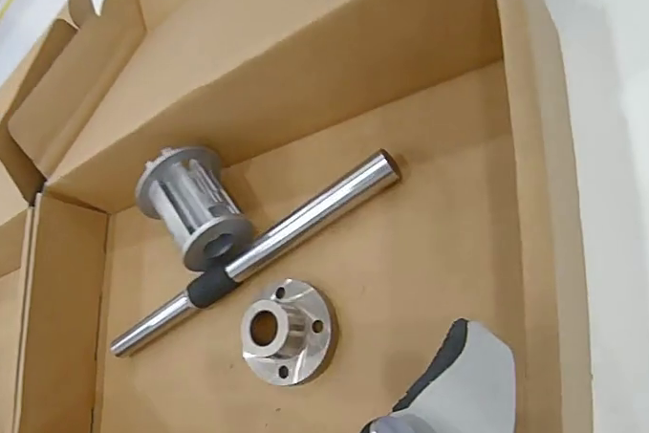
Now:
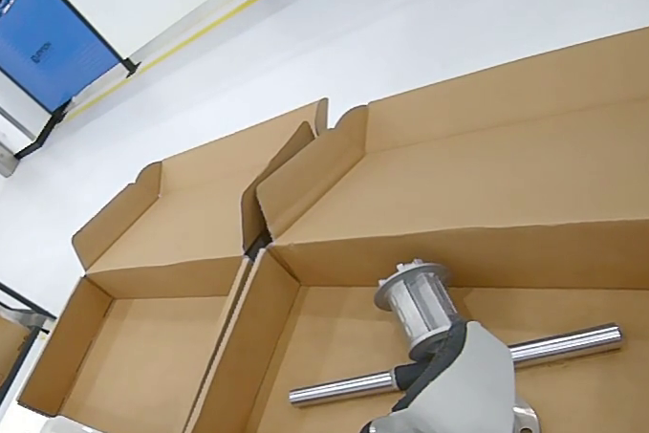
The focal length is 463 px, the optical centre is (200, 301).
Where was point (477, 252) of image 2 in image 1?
[222, 116]
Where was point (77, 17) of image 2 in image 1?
out of view
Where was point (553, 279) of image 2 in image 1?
[318, 117]
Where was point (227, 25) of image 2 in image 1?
out of view
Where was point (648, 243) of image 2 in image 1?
[382, 27]
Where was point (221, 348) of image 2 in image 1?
[25, 323]
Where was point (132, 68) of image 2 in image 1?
out of view
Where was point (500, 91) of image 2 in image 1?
out of view
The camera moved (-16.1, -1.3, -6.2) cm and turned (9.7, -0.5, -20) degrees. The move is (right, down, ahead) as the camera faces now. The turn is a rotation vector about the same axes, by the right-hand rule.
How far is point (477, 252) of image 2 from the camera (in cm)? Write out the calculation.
Match in image 1: (222, 116)
Lens distortion: small
Corrected for the turn = (222, 116) rotated by (-9.7, 0.5, 20) degrees = (271, 218)
Parallax in x = 271 - 477 = -206 px
Pixels from centre = 271 - 200 = 71 px
Depth = (focal length * move right - pixels from centre * move ahead) / parallax = (463 * (-16.1) - 71 * (-6.2)) / (-206) = (-7454.3 - (-440.2)) / (-206) = -7014.1 / (-206) = 34.0 cm
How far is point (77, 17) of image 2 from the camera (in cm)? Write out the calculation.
Match in image 1: out of view, so can't triangulate
Estimated depth: about 345.1 cm
